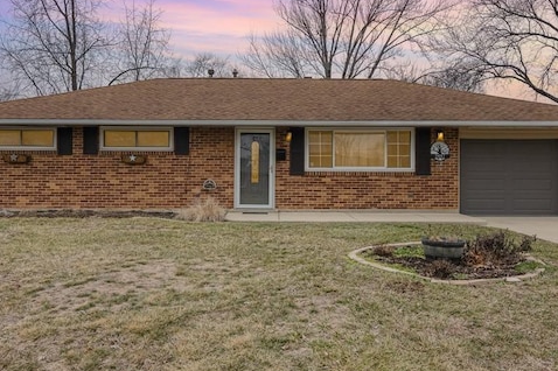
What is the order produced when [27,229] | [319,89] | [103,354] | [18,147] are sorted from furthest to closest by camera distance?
[319,89] > [18,147] > [27,229] > [103,354]

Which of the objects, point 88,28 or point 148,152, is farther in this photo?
point 88,28

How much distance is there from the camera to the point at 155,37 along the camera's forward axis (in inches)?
1129

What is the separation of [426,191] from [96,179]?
8274mm

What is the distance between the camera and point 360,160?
12097 mm

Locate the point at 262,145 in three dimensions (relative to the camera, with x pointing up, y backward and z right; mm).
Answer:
(1022, -12204, -430)

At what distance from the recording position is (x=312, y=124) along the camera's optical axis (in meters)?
11.4

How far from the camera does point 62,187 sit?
11989 mm

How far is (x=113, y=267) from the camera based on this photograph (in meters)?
5.69

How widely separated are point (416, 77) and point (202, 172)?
1939 centimetres

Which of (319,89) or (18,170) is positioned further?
(319,89)

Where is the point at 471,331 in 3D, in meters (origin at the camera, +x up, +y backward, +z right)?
(-1.12, -3.67, 1.47)

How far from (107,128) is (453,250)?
9.18 m

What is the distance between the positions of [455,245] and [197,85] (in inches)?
436

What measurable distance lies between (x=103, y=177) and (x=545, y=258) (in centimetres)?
981

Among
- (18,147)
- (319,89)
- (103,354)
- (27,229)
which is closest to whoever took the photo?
(103,354)

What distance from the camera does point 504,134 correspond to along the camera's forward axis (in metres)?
12.3

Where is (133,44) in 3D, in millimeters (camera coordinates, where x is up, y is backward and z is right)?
(8383, -28677, -8662)

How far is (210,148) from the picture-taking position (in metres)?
12.1

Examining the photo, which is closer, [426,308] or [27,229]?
[426,308]

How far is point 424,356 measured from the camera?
324 centimetres

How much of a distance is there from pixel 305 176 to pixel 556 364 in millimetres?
9089

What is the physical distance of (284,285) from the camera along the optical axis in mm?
4867
